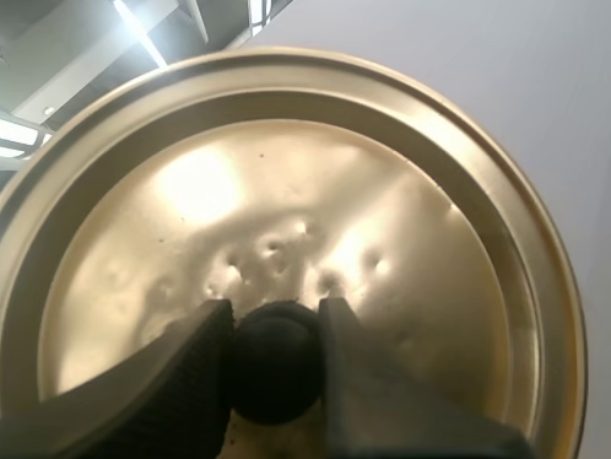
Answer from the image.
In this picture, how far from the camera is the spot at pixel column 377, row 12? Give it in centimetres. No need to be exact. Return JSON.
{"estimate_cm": 51}

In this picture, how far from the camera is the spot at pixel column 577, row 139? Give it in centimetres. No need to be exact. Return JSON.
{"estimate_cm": 55}

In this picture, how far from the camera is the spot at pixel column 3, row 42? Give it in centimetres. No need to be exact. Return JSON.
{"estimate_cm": 262}

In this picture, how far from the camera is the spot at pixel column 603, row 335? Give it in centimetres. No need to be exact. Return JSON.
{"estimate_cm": 57}

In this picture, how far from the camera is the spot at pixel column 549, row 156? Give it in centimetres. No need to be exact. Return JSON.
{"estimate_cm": 55}

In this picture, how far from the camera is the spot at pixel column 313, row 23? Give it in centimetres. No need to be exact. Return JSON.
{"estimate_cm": 51}

